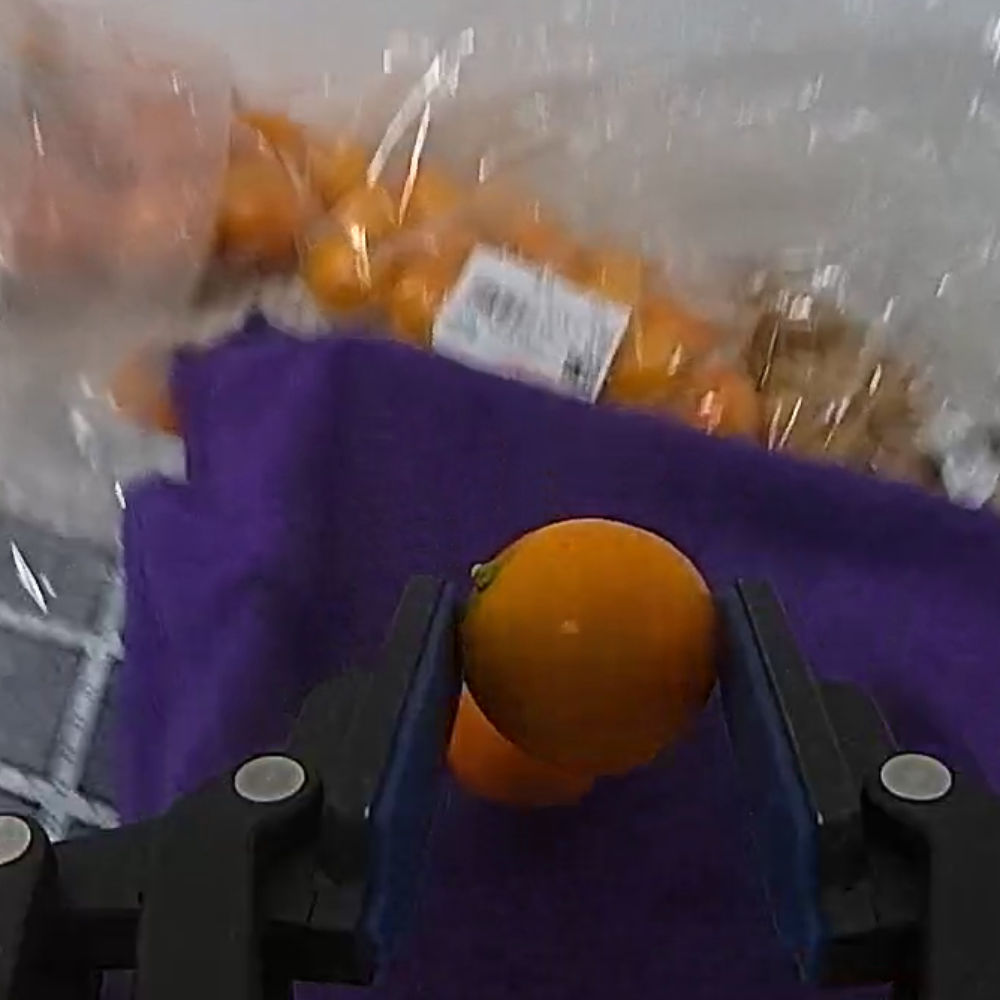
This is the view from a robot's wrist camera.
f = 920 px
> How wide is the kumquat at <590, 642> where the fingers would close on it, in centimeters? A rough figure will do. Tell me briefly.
The physical width of the kumquat at <590, 642> comes out to 3 cm.
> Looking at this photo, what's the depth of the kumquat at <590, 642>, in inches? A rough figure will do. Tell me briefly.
The range from the camera to the kumquat at <590, 642> is 4 in.
